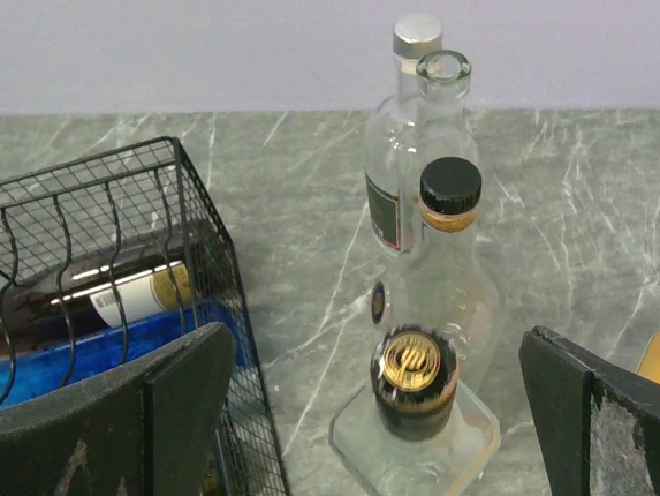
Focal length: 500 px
**If a lamp at the camera lit two equally pale objects, which would get less light, the gold emblem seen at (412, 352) or the bottle seen at (418, 25)?
[1] the bottle [2] the gold emblem**
1

**If the robot kept only the left half of the image, would the black cap seen at (449, 175) still be visible?
[1] yes [2] no**
2

**Cutting away the image from the top down, is the gold emblem gone before the bottle seen at (418, 25)?
[1] yes [2] no**
2

**Which half of the photo should I crop off to keep the black cap seen at (449, 175), left or right?
[1] right [2] left**
2

